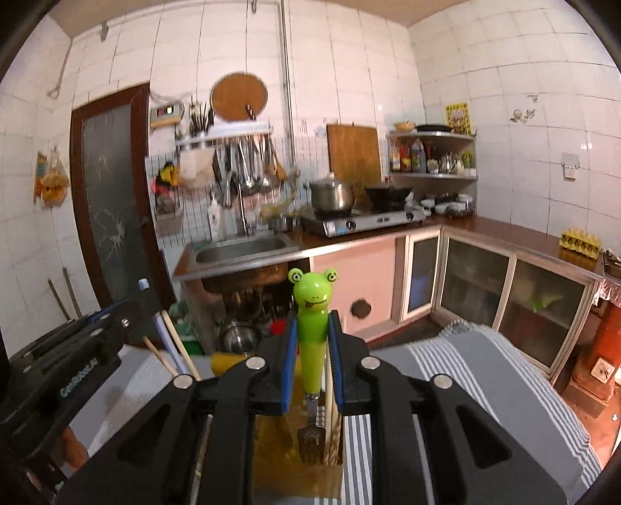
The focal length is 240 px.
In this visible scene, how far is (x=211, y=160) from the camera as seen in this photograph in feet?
3.926

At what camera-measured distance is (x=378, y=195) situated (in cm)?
141.4

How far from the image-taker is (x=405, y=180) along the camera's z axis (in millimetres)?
1807

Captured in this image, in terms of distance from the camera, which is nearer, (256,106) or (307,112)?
(256,106)

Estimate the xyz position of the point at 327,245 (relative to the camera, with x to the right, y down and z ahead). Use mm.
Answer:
(76, -44, 1102)

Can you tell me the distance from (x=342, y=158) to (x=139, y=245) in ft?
4.971

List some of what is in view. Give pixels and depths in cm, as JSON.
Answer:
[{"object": "green frog-handled fork", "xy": [313, 338], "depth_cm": 11.5}, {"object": "table", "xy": [485, 381], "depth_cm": 27.6}]

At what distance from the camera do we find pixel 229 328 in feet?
3.952

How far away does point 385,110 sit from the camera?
1.643m

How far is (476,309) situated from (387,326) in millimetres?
606

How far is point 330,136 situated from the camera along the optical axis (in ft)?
5.005

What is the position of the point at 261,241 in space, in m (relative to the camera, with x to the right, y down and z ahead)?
(-0.267, -0.075, 1.278)

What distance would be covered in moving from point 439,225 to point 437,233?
0.169 ft

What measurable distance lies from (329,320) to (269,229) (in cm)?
143.5

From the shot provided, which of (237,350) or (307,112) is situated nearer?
(237,350)

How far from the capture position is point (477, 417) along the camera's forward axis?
0.144 ft

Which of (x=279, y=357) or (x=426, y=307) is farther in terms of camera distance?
(x=426, y=307)

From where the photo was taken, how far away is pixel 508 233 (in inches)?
43.25
